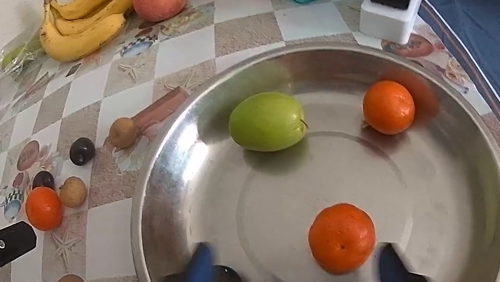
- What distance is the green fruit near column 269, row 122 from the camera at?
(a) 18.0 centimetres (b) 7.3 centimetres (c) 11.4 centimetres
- (a) 18.0 centimetres
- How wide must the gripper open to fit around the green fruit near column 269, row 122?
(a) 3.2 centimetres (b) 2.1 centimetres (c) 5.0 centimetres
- (c) 5.0 centimetres
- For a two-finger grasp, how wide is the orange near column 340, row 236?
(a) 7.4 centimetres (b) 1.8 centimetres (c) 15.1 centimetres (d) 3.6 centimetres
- (d) 3.6 centimetres
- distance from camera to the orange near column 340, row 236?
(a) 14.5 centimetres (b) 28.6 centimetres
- (a) 14.5 centimetres
